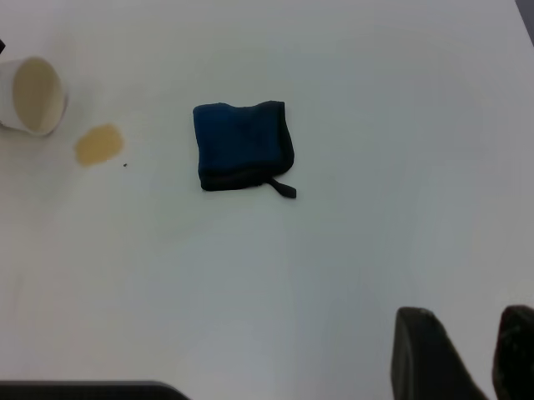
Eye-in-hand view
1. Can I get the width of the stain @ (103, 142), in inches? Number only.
2.2
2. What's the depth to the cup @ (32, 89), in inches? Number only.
23.6
